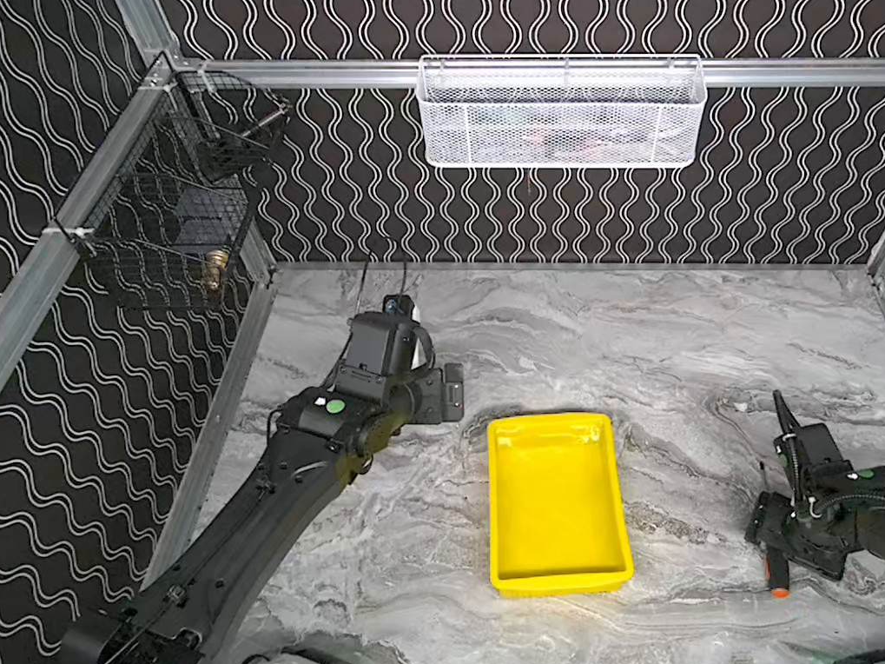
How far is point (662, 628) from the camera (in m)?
0.829
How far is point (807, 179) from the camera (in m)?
1.125
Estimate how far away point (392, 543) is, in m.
0.899
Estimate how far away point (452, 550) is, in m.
0.894
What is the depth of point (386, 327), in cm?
60.7
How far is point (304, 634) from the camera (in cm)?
82.6
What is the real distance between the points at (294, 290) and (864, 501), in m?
0.988
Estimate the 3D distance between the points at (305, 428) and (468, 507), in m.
0.430
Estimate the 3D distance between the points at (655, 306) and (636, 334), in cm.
7.5
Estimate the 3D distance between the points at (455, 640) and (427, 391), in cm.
33.5
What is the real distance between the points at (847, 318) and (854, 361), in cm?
9.7
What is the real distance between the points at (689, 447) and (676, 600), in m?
0.234
